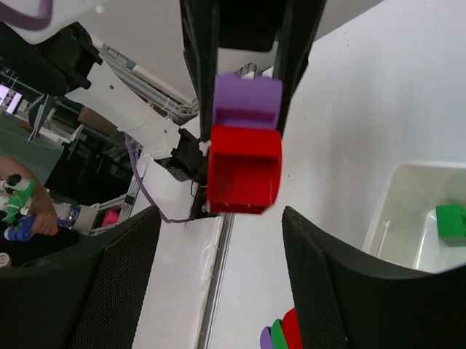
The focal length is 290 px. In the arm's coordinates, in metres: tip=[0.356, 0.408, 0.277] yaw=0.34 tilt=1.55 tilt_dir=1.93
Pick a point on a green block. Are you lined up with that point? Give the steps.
Green block: pixel (450, 214)
Going straight down, the gripper lands at: (399, 303)
Offset right in the picture ≈ 0.080 m
Offset up in the picture ≈ 0.058 m
Picture right, in the arm's axes = (cos(yaw), sin(yaw)) = (cos(0.34), sin(0.34)) = (0.943, 0.333)
Picture up, in the arm's axes = (-sin(yaw), cos(yaw)) = (-0.333, 0.943)
Move = offset right * picture right + offset up * picture up = 0.080 * (0.943, 0.333) + 0.058 * (-0.333, 0.943) = (0.056, 0.081) m
Goal = tip + move = (0.356, 0.408) + (0.056, 0.081) = (0.412, 0.489) m
Length of the move = sqrt(0.056^2 + 0.081^2) = 0.098 m
Lined up (within 0.02 m)? 0.098 >= 0.02, so no
